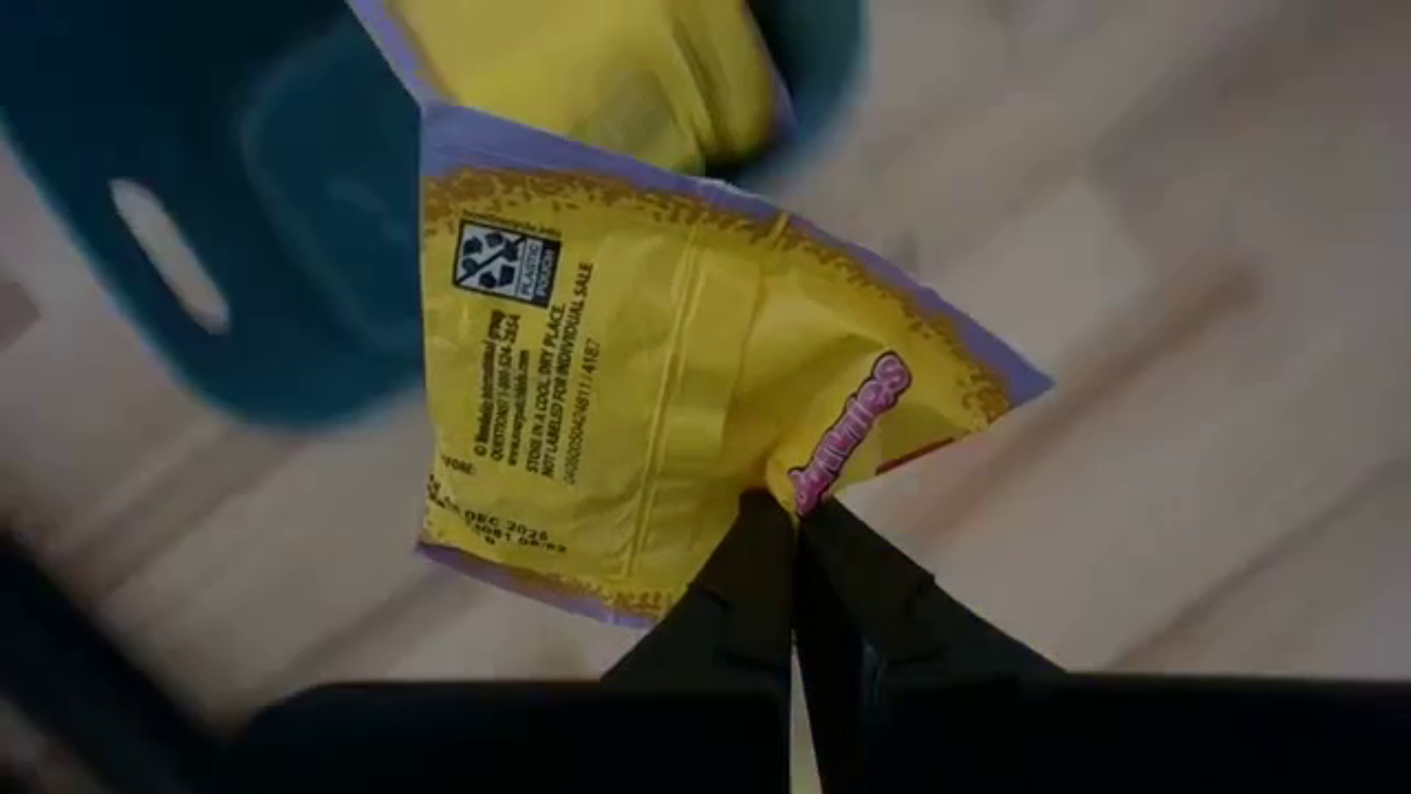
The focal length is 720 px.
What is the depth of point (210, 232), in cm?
19.2
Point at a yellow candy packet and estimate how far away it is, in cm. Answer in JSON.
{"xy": [688, 356], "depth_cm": 9.6}
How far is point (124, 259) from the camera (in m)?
0.19
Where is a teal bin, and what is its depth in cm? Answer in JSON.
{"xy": [228, 102], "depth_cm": 18.7}
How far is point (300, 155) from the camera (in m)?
0.19
